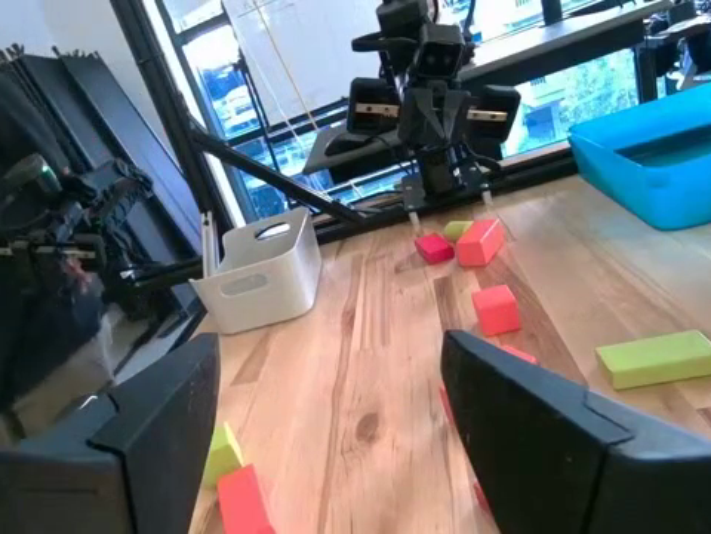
Query: At what distance from the camera does the yellow-green block at pixel x=674, y=356 appear?
Result: 30 cm
Query: End effector frame, image vertical: up or down toward the yellow-green block at pixel x=674, y=356?
Result: down
Query: The yellow-green block at pixel x=674, y=356, left or right of the fingertips, and how much?
Result: right 23 cm
